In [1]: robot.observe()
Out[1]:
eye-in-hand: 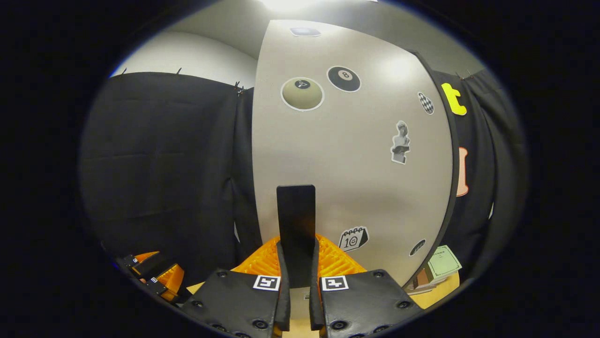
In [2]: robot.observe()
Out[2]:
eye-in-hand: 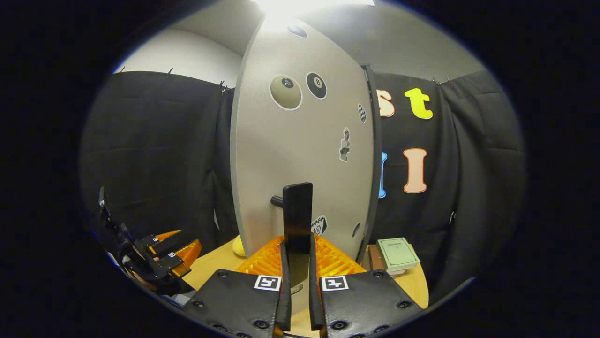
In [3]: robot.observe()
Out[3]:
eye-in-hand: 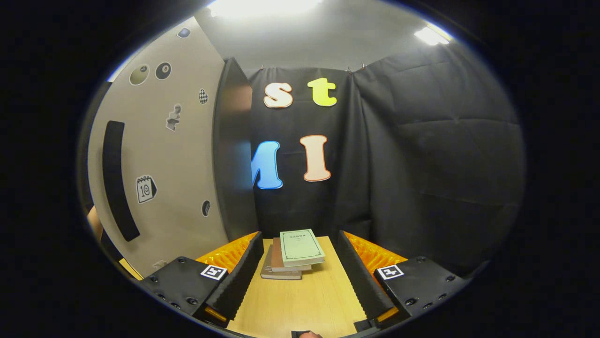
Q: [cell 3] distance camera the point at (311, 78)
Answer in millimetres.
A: 862 millimeters
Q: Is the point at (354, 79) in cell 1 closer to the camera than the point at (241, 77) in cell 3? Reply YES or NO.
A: YES
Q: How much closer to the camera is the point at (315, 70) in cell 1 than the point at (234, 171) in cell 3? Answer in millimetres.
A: 331 millimeters
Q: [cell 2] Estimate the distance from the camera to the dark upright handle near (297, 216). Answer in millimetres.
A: 116 millimeters
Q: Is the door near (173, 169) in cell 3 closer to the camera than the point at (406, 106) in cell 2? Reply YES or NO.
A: YES
